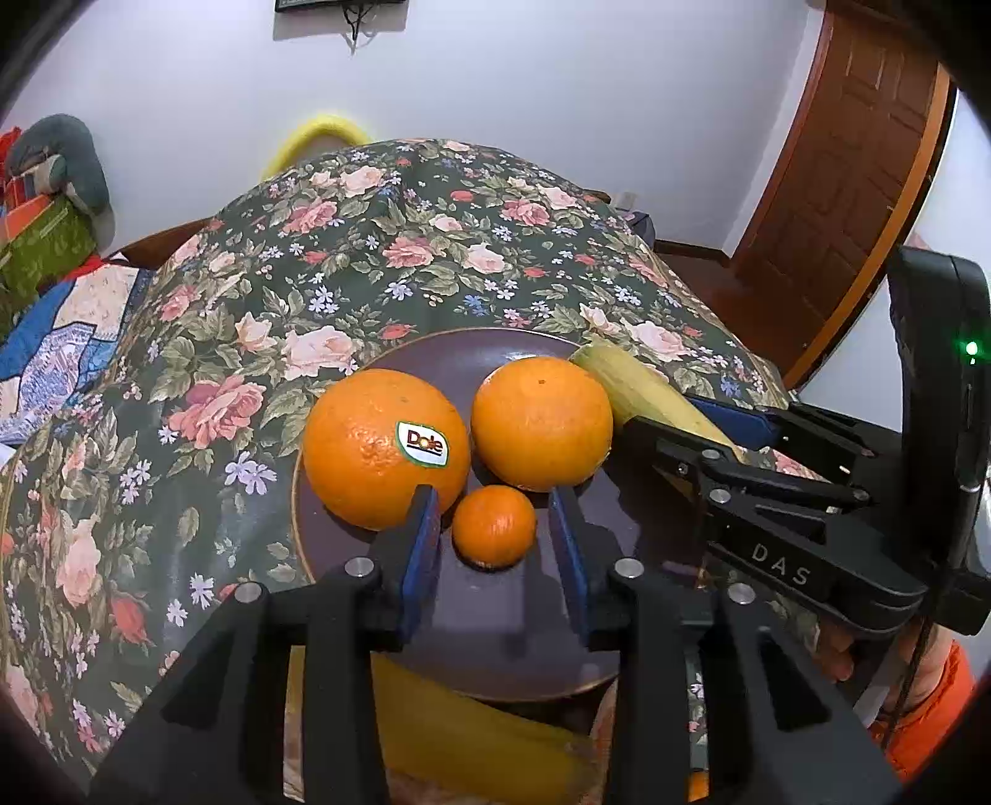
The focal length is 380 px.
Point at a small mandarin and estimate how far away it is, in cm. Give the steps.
Pixel: (494, 525)
Edge pixels: (451, 527), (536, 527)
Size in the image = 536 - 451 = 85 px
True size ≈ 3.3 cm
Distance = focal length * true size / size in the image = 380 * 3.3 / 85 = 14.8 cm
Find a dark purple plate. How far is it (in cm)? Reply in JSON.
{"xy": [484, 626], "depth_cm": 13.1}
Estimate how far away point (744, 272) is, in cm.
176.1
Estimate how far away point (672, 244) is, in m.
1.779
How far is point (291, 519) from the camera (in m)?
0.141
